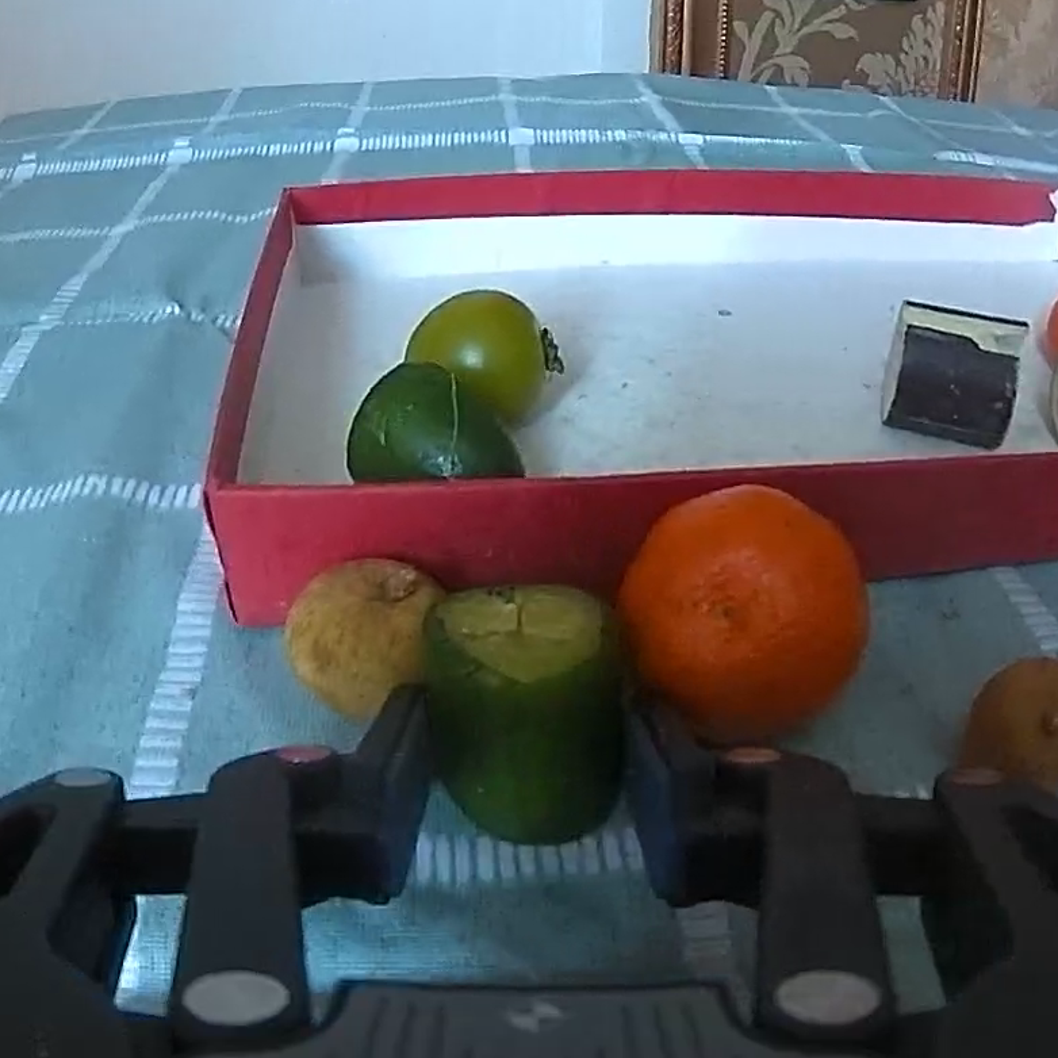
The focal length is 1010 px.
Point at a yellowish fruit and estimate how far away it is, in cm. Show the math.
Location: (361, 635)
Edges: (339, 715), (377, 558)
Size in pixels = √((377 − 339)² + (715 − 558)²) = 162 px
True size ≈ 2.8 cm
Depth = focal length × true size ÷ size in pixels = 1010 × 2.8 ÷ 162 = 17.5 cm
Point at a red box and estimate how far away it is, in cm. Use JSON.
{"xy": [775, 472], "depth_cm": 18.3}
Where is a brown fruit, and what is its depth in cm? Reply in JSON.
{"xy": [1039, 723], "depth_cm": 14.9}
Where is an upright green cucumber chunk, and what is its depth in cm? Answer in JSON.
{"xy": [522, 708], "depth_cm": 13.9}
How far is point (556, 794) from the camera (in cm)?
14.4
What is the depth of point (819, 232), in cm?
35.7
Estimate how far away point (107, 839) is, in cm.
8.5
